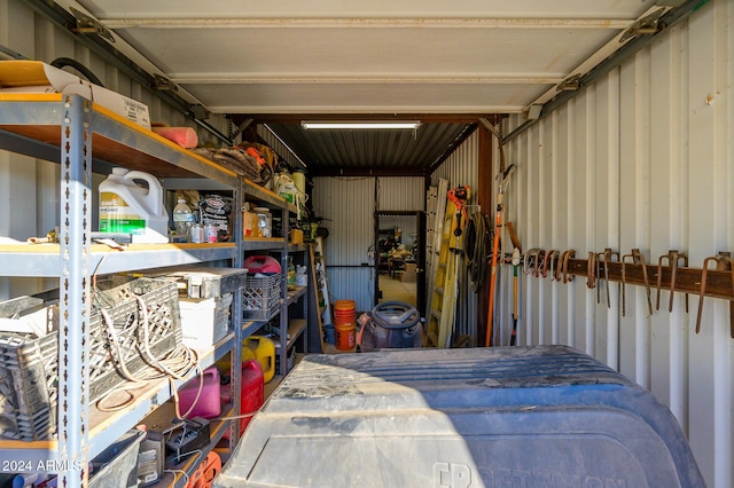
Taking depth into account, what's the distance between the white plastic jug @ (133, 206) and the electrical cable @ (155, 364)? around 552mm
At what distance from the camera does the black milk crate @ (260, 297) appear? around 2032mm
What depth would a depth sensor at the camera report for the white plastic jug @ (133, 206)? around 1196mm
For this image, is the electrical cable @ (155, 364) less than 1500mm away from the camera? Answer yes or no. yes
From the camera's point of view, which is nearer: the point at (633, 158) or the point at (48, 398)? the point at (48, 398)
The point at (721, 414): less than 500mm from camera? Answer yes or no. no
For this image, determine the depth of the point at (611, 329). around 1573mm
